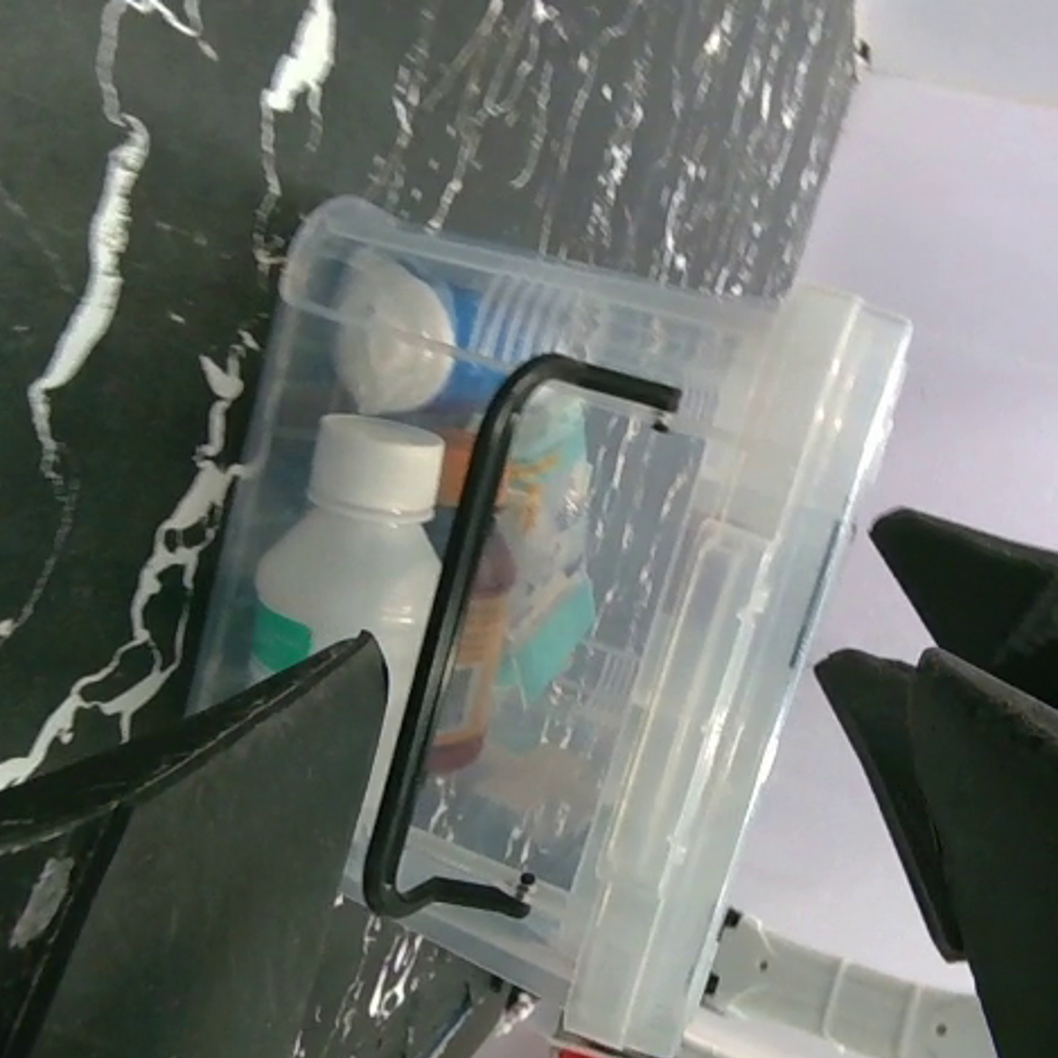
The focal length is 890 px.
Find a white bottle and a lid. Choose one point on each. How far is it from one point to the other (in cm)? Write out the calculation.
White bottle: at (359, 565), depth ~ 20.2 cm
Lid: at (375, 463), depth ~ 19.9 cm
Gap in the image plane ~ 2.3 cm
Depth gap = 20.2 - 19.9 = 0.3 cm
Total distance = sqrt(gap in the image plane**2 + depth gap**2) = sqrt(2.3**2 + 0.3**2) = 2.3 cm
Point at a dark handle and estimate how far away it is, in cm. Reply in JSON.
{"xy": [384, 896], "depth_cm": 15.8}
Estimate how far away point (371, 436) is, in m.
0.198
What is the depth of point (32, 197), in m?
0.138
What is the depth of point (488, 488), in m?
0.147
